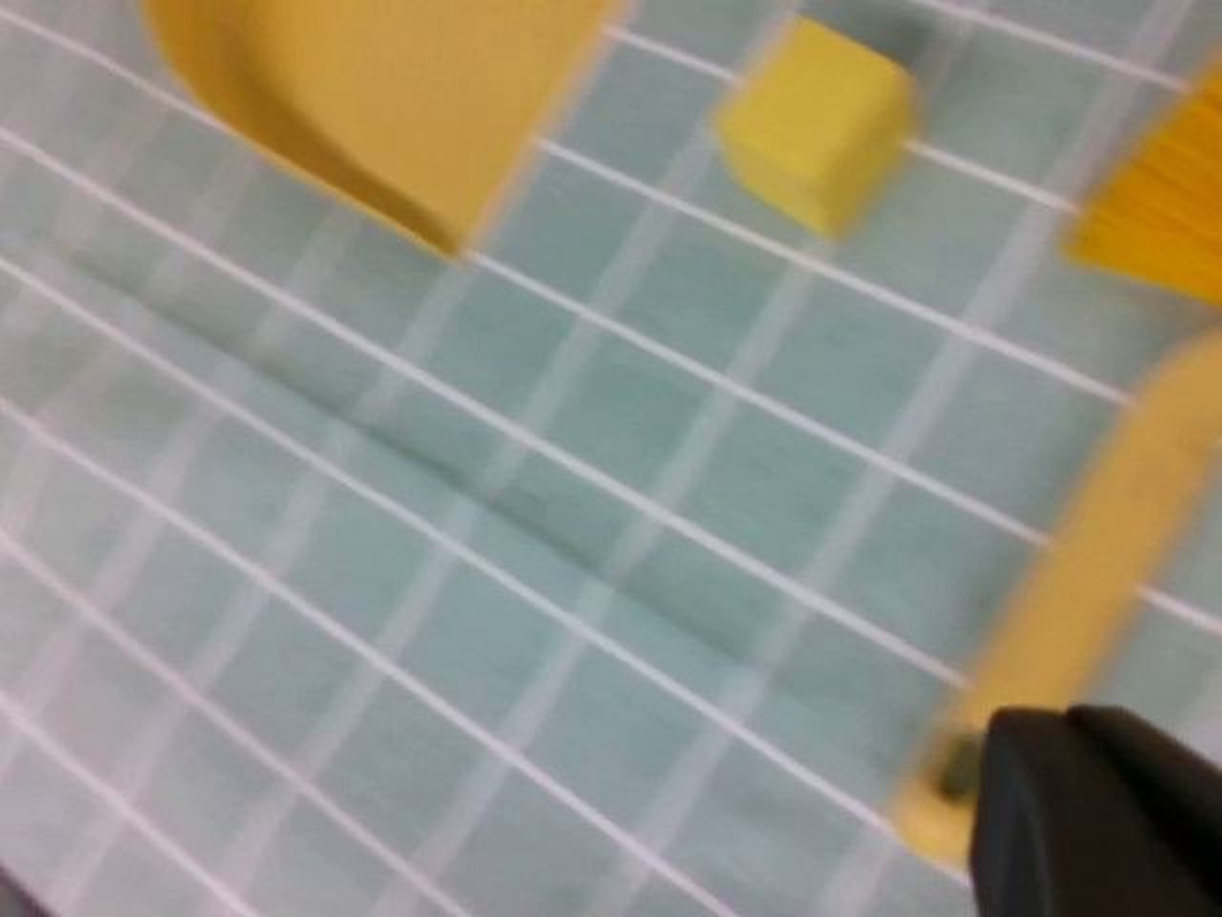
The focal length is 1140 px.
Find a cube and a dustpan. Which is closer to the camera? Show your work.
Cube: at (812, 125), depth ≈ 28.2 cm
Dustpan: at (365, 79), depth ≈ 37.1 cm
Compare the depths: 28.2 < 37.1
Closer: cube
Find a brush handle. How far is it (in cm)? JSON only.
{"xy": [1070, 595], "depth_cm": 25.8}
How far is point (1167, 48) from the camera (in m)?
0.293
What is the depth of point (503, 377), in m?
0.332
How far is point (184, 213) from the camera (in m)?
0.383
